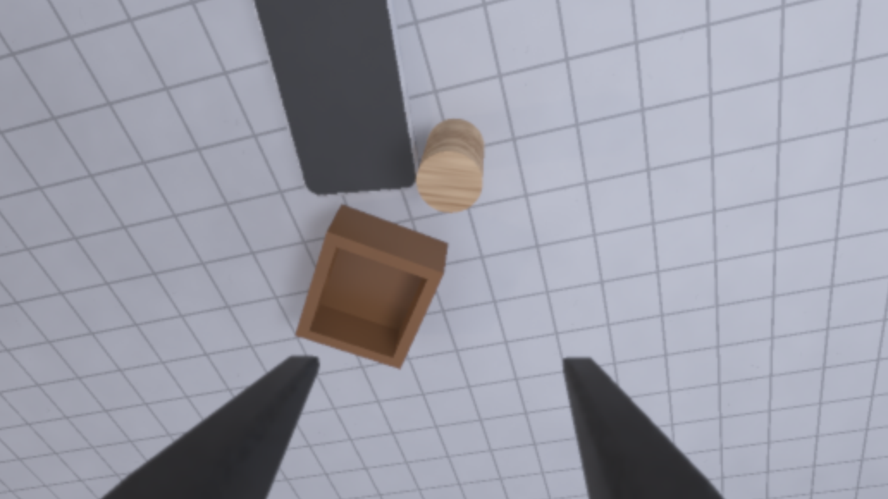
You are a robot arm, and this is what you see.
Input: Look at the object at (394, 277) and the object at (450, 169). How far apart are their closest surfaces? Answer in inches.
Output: about 1.8 inches
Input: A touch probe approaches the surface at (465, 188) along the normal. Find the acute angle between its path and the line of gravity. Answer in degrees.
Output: about 0 deg
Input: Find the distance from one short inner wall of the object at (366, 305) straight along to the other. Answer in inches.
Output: about 2.7 inches
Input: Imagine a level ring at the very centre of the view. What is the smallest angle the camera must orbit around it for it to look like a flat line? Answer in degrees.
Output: about 59 deg
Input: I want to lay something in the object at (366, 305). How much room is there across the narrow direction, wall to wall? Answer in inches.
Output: about 2.3 inches
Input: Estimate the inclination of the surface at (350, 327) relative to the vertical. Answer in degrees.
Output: about 0 deg
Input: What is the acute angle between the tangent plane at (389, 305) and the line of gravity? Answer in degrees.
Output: about 90 deg
